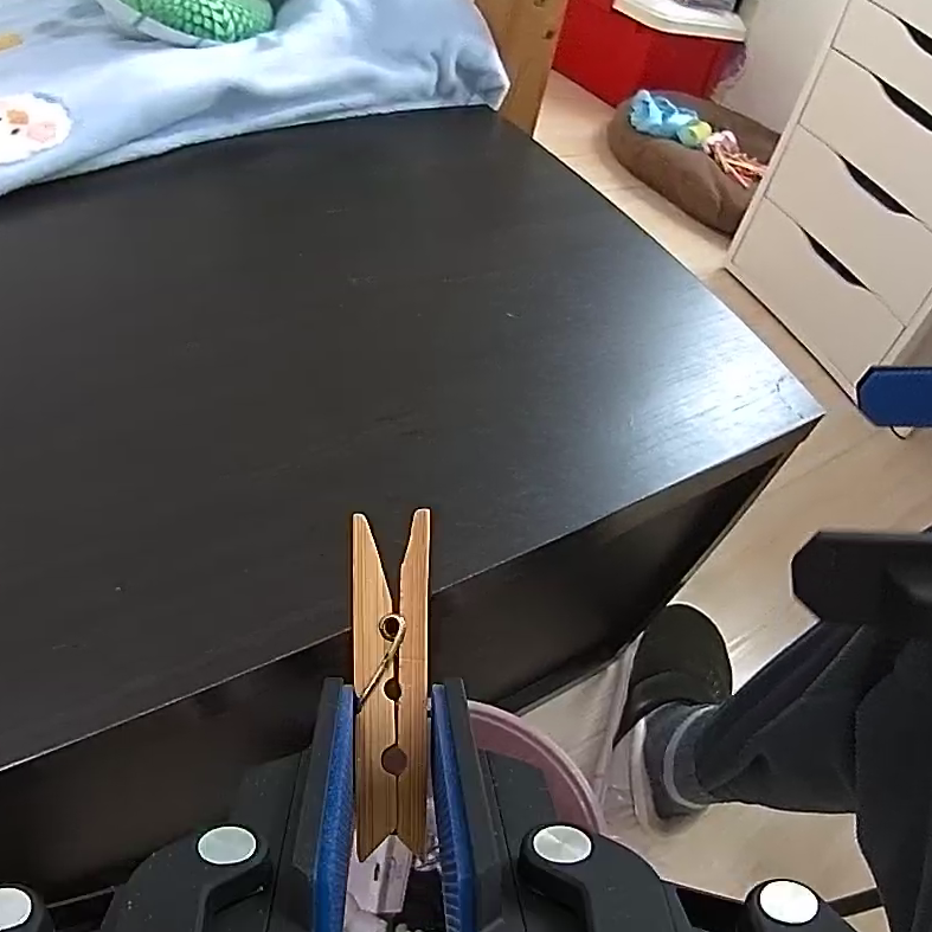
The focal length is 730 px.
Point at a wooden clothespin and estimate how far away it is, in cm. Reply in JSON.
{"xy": [387, 636], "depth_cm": 12.2}
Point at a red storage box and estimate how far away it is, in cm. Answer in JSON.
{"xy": [624, 38], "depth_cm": 130.8}
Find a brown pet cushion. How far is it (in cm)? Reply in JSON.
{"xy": [677, 171], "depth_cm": 118.7}
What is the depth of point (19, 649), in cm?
25.5
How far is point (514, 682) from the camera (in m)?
0.606
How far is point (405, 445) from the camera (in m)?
0.330
